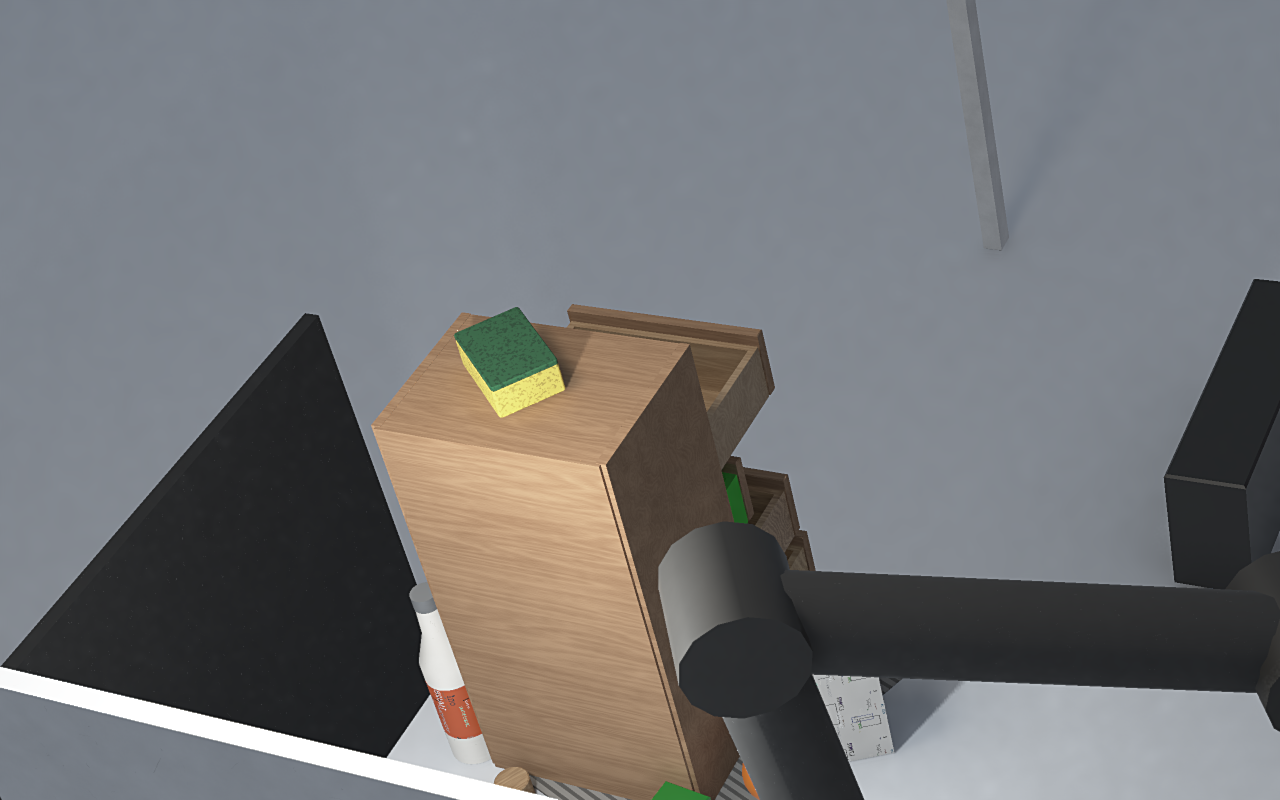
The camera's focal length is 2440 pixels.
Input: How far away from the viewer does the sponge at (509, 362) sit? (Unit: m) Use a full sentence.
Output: Along the camera's viewing axis, the sponge at (509, 362) is 2.32 meters out.
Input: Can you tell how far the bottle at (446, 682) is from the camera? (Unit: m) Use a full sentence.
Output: Along the camera's viewing axis, the bottle at (446, 682) is 2.58 meters out.
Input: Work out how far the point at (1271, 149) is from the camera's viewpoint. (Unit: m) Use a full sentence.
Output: The point at (1271, 149) lies at roughly 4.80 meters from the camera.
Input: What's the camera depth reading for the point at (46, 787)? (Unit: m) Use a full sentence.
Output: Measured from the camera, the point at (46, 787) is 2.11 meters away.
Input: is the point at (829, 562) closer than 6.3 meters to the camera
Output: yes
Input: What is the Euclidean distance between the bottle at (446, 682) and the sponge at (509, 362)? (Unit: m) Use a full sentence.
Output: Taking depth into account, the bottle at (446, 682) and the sponge at (509, 362) are 0.43 meters apart.
